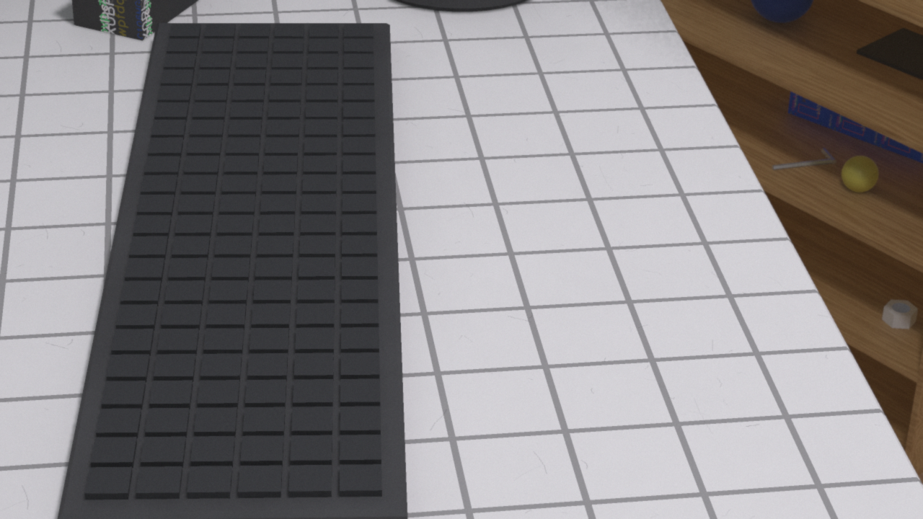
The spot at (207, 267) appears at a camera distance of 88.5 cm.
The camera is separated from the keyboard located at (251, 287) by 87.2 cm.
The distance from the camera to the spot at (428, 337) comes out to 86.7 cm.
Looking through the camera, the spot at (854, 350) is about 238.1 cm away.
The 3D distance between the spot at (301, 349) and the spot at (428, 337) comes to 6.6 cm.
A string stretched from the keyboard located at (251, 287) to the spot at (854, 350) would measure 161.4 cm.
